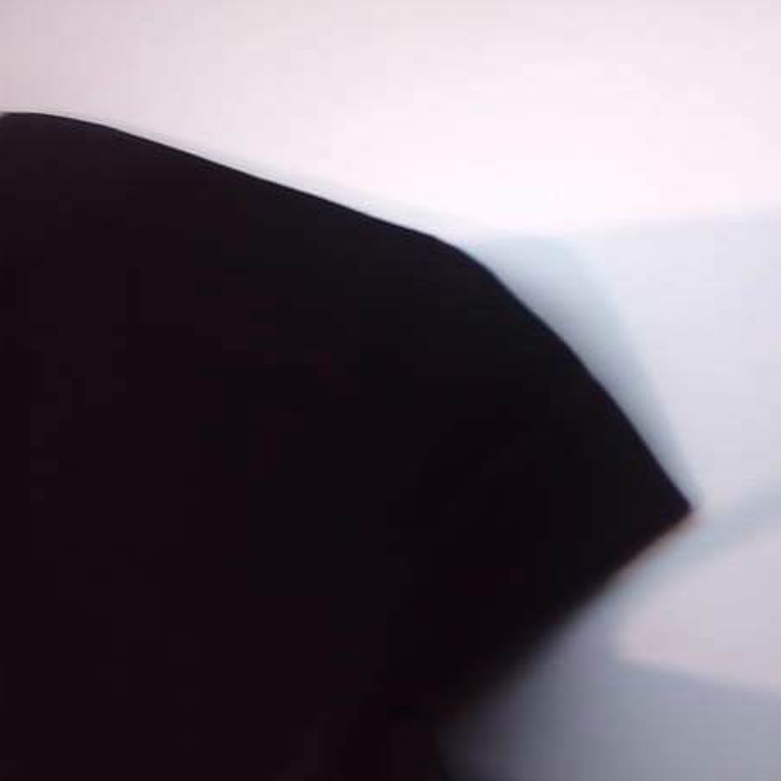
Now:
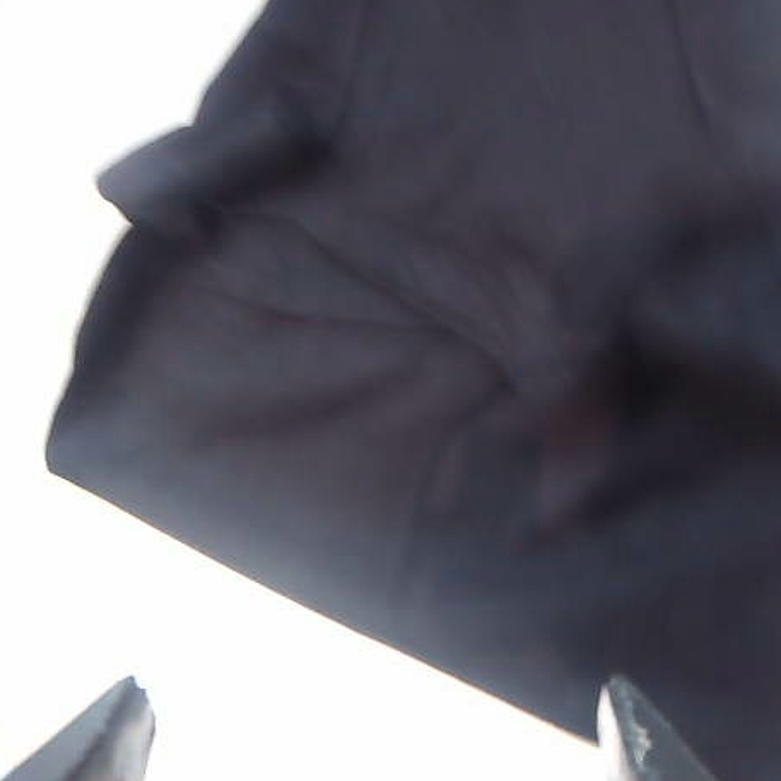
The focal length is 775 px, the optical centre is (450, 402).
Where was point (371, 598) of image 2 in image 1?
out of view
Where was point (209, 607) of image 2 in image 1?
out of view
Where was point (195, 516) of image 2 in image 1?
out of view
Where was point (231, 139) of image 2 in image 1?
out of view
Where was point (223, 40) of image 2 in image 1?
out of view
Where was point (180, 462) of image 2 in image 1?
out of view
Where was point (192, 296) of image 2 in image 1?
out of view
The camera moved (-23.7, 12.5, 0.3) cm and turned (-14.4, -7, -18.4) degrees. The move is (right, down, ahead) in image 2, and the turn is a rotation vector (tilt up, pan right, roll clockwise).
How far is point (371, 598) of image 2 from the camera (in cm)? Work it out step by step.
Same point in image 1: out of view, so can't triangulate
Estimated depth: about 31.5 cm
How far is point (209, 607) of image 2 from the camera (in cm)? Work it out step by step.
Same point in image 1: out of view, so can't triangulate
Estimated depth: about 38.5 cm
